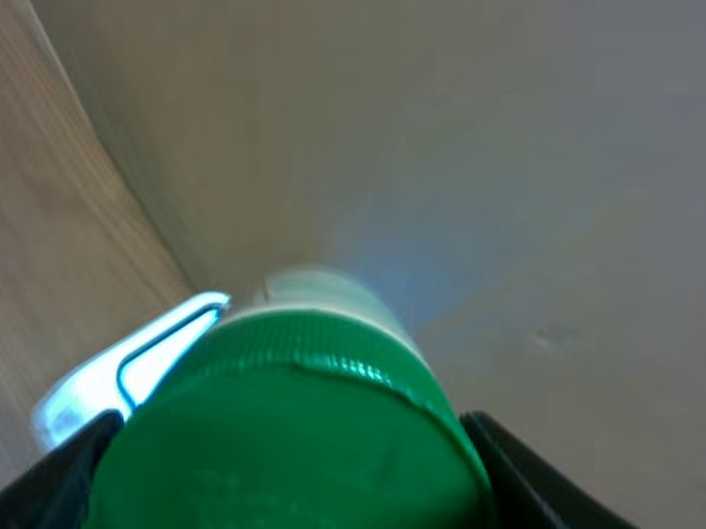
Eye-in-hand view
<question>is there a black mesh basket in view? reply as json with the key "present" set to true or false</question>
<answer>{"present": false}</answer>
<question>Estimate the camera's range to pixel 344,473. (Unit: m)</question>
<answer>0.068 metres</answer>
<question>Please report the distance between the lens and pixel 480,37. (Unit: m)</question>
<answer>0.241 metres</answer>
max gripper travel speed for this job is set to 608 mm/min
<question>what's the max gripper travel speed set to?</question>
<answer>608 mm/min</answer>
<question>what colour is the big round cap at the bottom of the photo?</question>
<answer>the cap is green.</answer>
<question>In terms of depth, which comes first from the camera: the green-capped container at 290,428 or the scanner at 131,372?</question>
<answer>the green-capped container</answer>
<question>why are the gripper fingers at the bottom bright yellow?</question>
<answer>they're not, they're black</answer>
